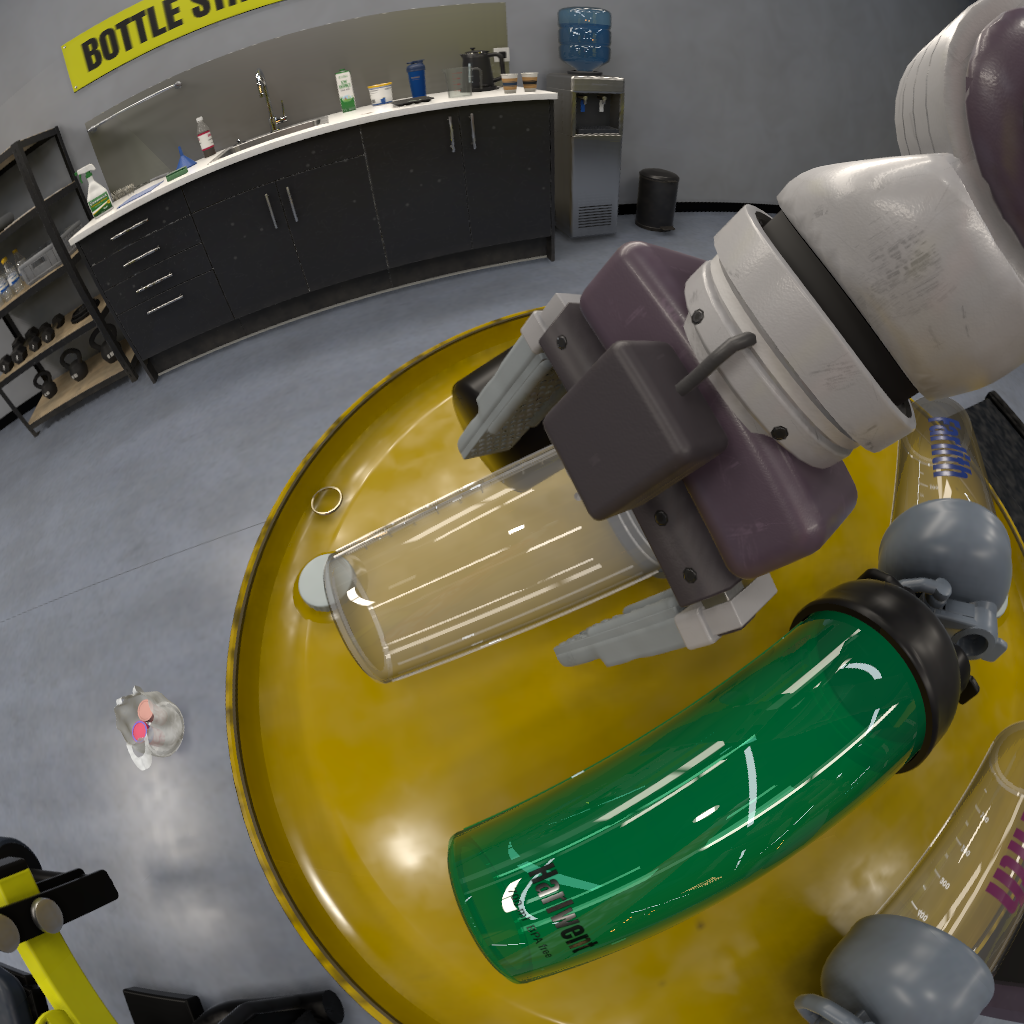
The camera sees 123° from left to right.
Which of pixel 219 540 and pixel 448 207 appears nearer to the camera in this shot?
pixel 219 540

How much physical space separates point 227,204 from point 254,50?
0.917m

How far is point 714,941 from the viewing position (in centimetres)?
14.6

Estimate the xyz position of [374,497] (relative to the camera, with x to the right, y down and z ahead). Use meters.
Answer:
(-0.090, -0.009, 0.304)

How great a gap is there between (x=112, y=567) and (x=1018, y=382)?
4891mm

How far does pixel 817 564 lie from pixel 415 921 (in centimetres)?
30.2

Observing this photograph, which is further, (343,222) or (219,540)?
(343,222)

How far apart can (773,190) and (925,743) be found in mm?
4139

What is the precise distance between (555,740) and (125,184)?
2.973m

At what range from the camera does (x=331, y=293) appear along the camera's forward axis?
205.2 centimetres

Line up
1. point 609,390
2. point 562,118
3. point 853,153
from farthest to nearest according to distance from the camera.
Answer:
point 853,153 → point 562,118 → point 609,390

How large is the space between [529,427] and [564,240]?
105.94 inches

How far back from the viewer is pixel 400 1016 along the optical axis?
124 millimetres

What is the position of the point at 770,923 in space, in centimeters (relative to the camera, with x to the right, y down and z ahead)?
(12.6, 20.0, 14.6)

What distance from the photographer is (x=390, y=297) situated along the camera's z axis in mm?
2119

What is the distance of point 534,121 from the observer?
1.614 m

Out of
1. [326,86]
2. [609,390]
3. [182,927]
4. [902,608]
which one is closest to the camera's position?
[609,390]

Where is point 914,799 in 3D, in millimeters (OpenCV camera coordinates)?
(228, 163, 166)

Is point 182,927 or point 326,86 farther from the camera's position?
point 326,86

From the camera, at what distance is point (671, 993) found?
0.433 ft

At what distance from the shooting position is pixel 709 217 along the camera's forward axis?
2.728 m

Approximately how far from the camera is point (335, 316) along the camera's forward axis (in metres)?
2.059

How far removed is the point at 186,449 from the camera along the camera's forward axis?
5.266 feet
